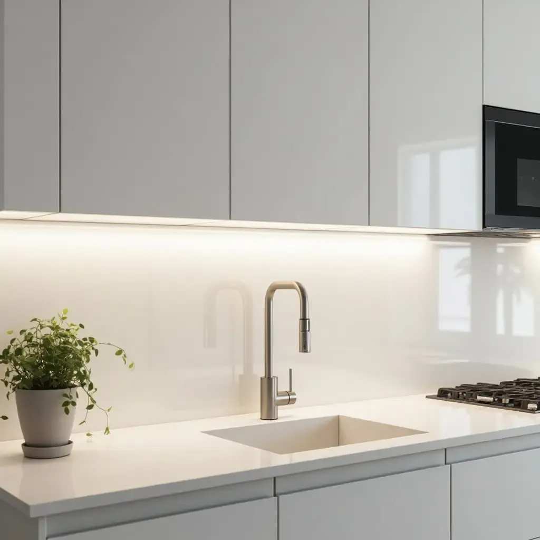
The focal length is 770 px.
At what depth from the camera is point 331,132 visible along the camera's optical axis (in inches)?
87.1

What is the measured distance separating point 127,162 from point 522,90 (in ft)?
5.07

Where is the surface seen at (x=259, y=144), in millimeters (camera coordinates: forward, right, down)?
(2068, -28, -338)

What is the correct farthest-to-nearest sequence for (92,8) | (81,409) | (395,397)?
(395,397), (81,409), (92,8)

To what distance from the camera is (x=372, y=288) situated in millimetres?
2732

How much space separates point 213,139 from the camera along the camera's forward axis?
6.52 ft

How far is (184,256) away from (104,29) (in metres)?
0.74

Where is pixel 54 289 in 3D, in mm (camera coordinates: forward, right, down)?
(2102, -591, 54)

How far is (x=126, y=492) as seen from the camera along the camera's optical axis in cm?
151

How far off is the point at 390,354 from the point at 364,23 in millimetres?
1161

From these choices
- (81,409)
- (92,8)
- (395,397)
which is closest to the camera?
(92,8)

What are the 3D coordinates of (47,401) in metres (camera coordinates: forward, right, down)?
(1.81, -0.53, 0.31)

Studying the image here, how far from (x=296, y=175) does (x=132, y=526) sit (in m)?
1.04

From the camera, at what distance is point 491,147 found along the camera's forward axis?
259 centimetres

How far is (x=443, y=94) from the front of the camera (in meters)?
2.46

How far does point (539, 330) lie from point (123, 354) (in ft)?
6.20

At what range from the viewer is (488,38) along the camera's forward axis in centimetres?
260

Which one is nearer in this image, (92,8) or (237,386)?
(92,8)

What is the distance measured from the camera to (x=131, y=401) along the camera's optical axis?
221 cm

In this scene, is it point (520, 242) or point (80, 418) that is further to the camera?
point (520, 242)

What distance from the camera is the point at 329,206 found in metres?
2.20

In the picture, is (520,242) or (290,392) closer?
(290,392)

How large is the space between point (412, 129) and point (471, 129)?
10.3 inches
